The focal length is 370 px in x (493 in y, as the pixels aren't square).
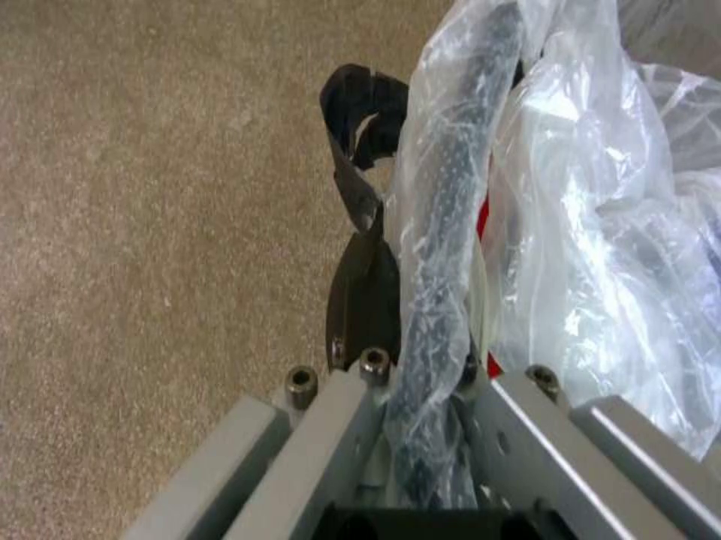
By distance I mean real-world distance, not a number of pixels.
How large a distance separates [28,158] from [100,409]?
20.0 centimetres

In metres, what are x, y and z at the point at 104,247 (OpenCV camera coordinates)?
(-0.243, -0.017, 0.349)

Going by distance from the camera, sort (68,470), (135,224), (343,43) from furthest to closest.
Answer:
(343,43), (135,224), (68,470)

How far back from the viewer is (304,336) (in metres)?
0.37

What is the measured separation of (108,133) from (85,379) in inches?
7.40

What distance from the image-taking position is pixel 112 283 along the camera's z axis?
342 mm

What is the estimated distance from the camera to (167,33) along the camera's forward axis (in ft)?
1.36

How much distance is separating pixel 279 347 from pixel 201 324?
0.246 ft

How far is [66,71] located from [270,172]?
0.733ft

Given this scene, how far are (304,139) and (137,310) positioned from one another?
21.7 centimetres

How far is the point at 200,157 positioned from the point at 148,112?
0.219 feet

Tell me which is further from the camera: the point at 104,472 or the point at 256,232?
the point at 256,232

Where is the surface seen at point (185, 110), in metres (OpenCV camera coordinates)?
(-0.188, -0.131, 0.400)

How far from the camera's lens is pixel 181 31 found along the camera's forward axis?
0.42 meters

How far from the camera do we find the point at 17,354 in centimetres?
31.3

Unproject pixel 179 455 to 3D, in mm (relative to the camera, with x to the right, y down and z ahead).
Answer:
(-157, 123, 320)

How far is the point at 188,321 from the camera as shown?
1.144ft

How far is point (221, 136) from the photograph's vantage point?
1.317 ft

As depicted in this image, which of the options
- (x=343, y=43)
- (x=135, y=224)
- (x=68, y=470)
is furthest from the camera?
(x=343, y=43)

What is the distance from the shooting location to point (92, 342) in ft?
1.07

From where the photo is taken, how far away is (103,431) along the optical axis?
1.026ft

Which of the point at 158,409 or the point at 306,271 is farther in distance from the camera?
the point at 306,271
